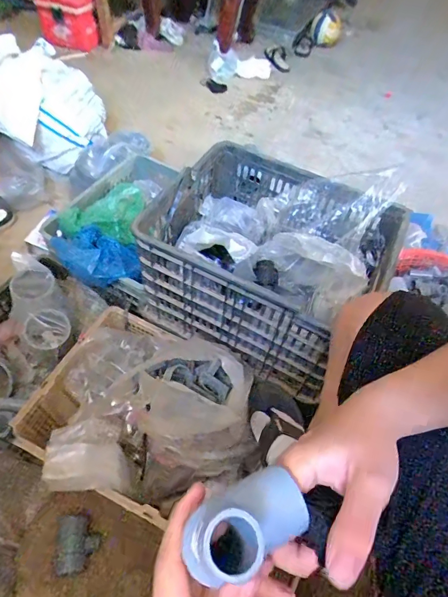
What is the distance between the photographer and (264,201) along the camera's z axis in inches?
30.50

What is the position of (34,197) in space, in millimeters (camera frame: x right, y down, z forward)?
(-689, -368, 1376)

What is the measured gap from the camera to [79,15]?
214.7cm

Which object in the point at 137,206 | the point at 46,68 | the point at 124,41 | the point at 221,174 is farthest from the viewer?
the point at 124,41

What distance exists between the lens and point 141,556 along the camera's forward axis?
0.85 m

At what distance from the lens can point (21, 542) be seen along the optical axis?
2.531 feet

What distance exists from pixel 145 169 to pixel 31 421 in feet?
2.72

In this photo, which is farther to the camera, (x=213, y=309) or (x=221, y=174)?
(x=221, y=174)

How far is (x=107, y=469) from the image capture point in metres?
0.68

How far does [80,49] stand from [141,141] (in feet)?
4.16

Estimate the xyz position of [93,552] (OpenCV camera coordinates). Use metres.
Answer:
(-0.283, 0.551, 0.821)

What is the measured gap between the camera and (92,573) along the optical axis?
2.631ft

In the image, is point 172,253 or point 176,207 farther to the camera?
point 176,207

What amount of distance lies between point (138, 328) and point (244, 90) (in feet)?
6.26

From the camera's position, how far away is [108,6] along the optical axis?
215.5 centimetres

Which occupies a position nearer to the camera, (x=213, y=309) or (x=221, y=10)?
(x=213, y=309)

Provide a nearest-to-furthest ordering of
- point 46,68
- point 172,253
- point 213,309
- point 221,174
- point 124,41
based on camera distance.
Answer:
point 172,253 < point 213,309 < point 221,174 < point 46,68 < point 124,41

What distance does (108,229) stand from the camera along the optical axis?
3.280ft

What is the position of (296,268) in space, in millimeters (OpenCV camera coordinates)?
(144, -60, 750)

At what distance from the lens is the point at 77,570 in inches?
31.26

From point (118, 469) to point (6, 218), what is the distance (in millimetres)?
1029

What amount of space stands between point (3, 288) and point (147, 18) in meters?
2.08

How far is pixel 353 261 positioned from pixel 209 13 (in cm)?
239.5
